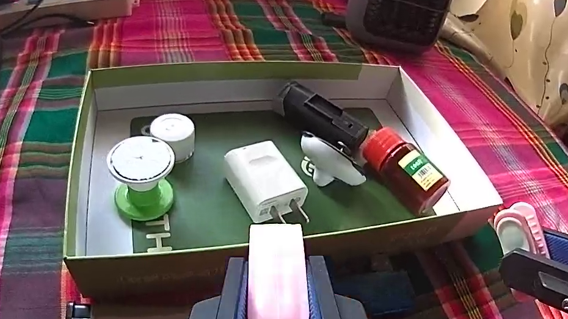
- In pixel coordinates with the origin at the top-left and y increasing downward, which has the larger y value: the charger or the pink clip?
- The pink clip.
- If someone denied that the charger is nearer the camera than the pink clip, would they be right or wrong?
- Right.
